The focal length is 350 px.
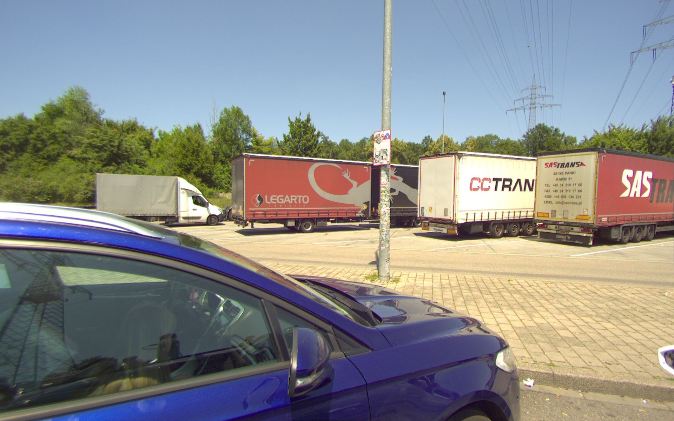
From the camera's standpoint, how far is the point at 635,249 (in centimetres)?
1337

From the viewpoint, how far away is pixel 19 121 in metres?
39.3

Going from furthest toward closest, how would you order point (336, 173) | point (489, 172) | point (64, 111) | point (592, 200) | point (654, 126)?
point (64, 111) > point (654, 126) > point (336, 173) > point (489, 172) > point (592, 200)

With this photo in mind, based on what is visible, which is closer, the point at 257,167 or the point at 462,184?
the point at 462,184

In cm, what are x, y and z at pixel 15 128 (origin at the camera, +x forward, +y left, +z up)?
(3755, 3518, 882)

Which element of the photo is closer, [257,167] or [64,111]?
[257,167]

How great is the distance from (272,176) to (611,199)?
1570cm

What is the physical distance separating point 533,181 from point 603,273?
8724 millimetres

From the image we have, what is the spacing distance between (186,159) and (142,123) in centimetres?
1857

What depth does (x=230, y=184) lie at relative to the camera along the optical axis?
19.3 metres

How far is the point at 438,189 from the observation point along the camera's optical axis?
16.6 m

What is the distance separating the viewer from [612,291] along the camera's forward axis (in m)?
5.85

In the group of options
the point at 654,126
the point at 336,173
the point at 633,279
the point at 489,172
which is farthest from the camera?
the point at 654,126

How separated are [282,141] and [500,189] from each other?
3289 cm

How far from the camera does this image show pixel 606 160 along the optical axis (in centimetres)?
1465

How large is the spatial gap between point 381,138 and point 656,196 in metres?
18.6

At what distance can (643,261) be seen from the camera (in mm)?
10602

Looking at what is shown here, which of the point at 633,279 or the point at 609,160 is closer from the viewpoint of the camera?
the point at 633,279

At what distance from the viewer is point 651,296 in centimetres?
554

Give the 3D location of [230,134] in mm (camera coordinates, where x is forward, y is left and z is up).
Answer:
(40752, 12855, 8887)

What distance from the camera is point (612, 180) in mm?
14953

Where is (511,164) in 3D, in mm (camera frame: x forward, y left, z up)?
(17789, -8873, 2385)

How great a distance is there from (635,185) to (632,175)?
64 cm
